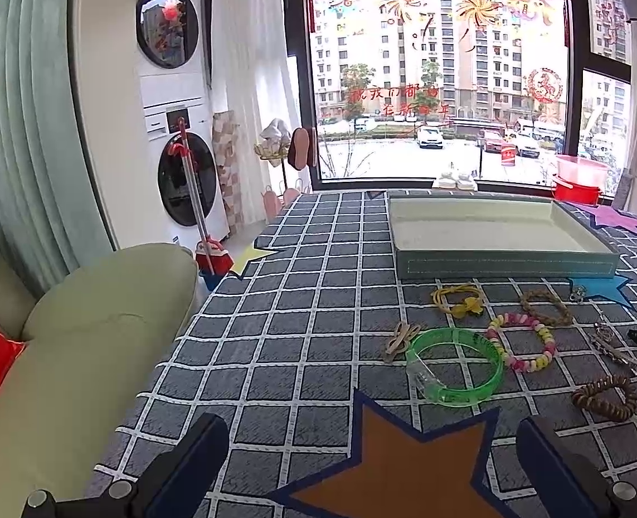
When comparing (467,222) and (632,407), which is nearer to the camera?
(632,407)

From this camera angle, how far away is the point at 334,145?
2.28 metres

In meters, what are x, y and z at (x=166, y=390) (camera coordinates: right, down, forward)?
(-0.134, 0.105, 0.260)

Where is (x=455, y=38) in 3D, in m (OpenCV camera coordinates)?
(0.773, -1.447, 1.735)

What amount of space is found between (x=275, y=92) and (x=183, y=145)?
38.76 inches

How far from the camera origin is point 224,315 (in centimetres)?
35.5

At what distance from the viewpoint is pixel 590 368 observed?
207 mm

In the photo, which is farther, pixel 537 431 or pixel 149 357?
pixel 149 357

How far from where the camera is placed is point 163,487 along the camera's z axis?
0.208 feet

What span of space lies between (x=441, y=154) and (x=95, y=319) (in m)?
2.15

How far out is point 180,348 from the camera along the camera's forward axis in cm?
31.1

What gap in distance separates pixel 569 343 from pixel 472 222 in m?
0.28

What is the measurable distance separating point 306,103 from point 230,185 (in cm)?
72.3

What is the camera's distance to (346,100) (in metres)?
2.11

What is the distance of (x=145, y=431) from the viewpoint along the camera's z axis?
0.725ft

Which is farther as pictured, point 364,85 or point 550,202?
point 364,85

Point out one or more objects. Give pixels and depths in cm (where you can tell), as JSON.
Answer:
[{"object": "green sofa", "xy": [60, 338]}, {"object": "tan clip", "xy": [401, 338], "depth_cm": 27.8}, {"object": "green bangle", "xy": [455, 367]}]

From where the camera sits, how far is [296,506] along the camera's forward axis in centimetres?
16.0
